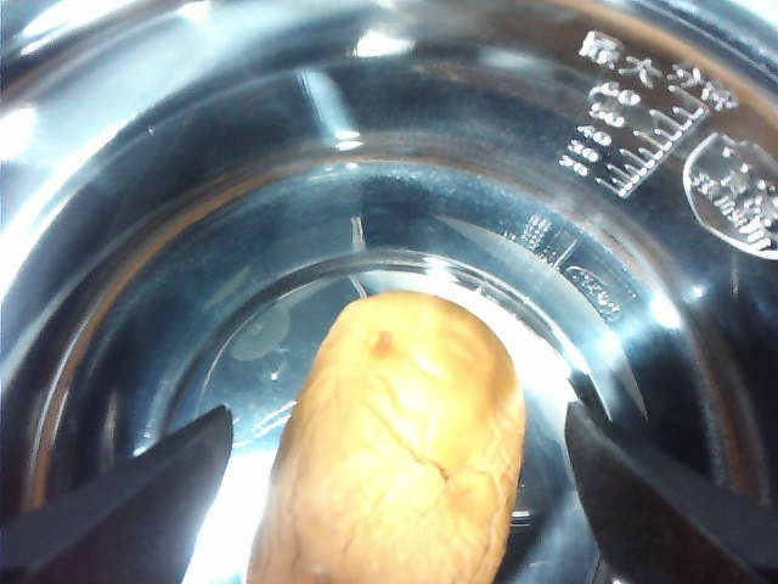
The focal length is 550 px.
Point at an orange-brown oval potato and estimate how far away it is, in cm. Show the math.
Pixel: (398, 461)
Endpoints: (286, 428), (518, 475)
Apparent size = sqrt((518 - 286)^2 + (475 - 428)^2) = 237 px
True size ≈ 4.6 cm
Distance from the camera = focal length * true size / apparent size = 550 * 4.6 / 237 = 10.7 cm
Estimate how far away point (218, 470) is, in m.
0.114
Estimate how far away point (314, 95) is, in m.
0.131
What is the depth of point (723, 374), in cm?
12.9
